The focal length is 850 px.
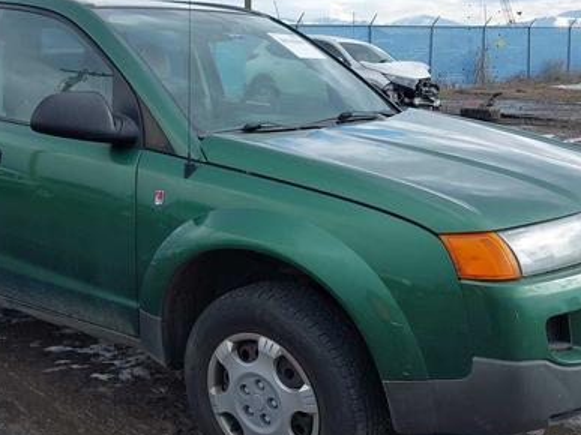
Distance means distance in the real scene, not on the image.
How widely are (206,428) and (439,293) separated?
3.71ft

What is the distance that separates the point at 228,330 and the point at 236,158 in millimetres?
626

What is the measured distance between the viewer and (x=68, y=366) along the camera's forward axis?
13.9 ft

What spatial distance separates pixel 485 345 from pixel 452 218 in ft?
1.32

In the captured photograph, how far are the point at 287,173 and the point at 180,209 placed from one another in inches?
17.6

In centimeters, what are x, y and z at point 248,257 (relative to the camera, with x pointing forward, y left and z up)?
(311, 16, -15)

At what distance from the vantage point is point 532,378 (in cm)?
260

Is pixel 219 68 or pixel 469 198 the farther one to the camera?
pixel 219 68

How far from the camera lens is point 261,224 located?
2.90 metres

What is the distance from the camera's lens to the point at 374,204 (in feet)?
9.03

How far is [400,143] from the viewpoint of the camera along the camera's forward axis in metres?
3.40

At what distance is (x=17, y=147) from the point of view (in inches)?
144

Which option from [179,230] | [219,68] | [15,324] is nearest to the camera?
[179,230]

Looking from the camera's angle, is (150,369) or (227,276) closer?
(227,276)

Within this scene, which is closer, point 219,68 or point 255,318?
point 255,318

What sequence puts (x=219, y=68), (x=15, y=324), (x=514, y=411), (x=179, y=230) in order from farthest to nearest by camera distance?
(x=15, y=324)
(x=219, y=68)
(x=179, y=230)
(x=514, y=411)

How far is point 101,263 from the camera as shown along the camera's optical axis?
342 centimetres

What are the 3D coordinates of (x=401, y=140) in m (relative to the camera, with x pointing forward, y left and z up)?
(3.46, -0.45, 0.31)

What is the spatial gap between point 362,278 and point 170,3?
2.10m

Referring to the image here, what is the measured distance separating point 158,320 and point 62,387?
1.01 metres

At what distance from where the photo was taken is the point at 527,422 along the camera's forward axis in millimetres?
2657

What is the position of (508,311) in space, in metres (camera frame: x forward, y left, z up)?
(2.58, -0.65, -0.28)

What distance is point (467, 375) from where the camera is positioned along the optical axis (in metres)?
2.64
